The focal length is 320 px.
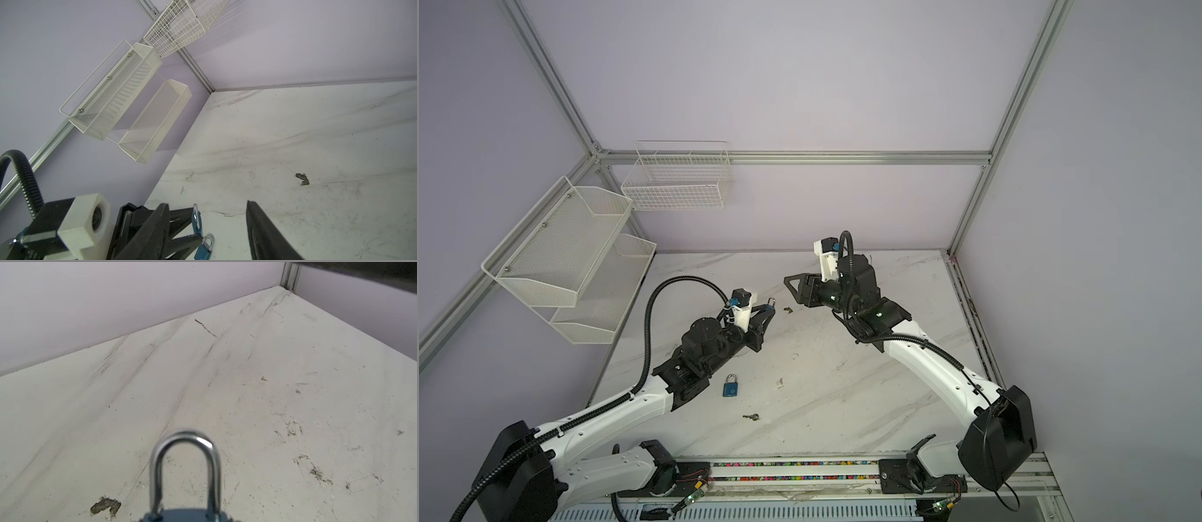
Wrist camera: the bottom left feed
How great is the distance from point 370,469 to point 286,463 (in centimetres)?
10.7

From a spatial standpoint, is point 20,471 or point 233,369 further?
point 233,369

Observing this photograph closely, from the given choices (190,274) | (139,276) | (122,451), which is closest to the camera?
(122,451)

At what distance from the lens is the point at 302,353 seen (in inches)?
23.45

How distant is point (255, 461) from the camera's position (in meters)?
0.418

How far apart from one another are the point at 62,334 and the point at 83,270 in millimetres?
109

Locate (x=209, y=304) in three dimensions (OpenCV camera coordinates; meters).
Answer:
(0.000, -0.185, 0.702)

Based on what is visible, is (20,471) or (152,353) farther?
(152,353)

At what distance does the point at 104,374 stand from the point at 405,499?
16.97 inches

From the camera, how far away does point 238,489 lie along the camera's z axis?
38.8 cm

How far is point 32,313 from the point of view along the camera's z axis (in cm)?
47.4

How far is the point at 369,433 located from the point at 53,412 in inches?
17.46

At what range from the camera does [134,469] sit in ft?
1.279

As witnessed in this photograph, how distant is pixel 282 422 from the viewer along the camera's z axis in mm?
469

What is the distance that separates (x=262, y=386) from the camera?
0.519 metres

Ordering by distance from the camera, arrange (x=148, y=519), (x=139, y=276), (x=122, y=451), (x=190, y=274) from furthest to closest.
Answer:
(x=190, y=274) → (x=139, y=276) → (x=122, y=451) → (x=148, y=519)

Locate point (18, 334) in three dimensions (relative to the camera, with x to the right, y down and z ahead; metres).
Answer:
(-0.300, -0.086, 0.480)

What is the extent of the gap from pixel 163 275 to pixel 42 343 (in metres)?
0.243

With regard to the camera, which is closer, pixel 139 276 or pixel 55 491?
pixel 55 491

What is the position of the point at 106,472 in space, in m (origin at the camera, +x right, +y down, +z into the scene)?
(-0.123, 0.088, 0.383)

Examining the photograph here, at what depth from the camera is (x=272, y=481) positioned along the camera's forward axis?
400 millimetres

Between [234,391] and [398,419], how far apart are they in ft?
0.793

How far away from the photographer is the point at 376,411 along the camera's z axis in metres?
0.506
